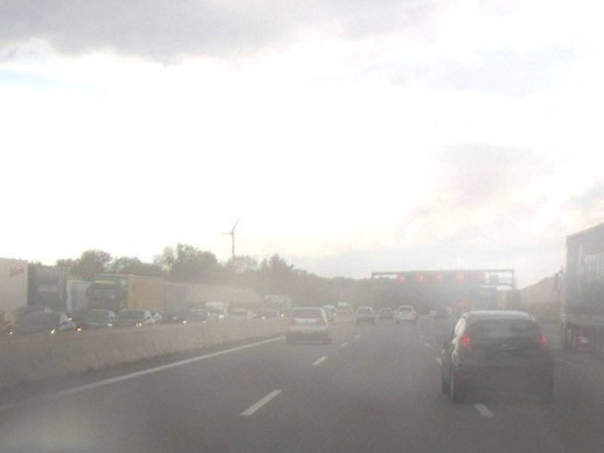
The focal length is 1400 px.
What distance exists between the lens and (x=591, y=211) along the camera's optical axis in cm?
3749

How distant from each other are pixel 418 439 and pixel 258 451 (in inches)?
91.9

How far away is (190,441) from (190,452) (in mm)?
1388

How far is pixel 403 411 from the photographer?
2069cm

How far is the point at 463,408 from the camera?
2098 cm

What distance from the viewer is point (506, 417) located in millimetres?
19390

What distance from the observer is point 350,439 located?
16.1 metres

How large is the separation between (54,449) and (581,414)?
27.3 ft

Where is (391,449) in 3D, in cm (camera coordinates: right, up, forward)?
(98, -231, 1506)

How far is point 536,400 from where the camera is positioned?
75.4 feet

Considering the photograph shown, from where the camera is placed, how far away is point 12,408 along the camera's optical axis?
69.0ft

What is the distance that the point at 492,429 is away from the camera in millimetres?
17493

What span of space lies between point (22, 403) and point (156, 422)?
411cm

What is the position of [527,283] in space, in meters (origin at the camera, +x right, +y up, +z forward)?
(3.41, -0.83, 20.91)

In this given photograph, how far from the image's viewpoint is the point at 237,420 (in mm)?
18930

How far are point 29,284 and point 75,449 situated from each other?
66.6 m

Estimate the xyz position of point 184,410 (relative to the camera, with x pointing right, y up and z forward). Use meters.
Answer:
(-1.73, -2.59, 20.71)
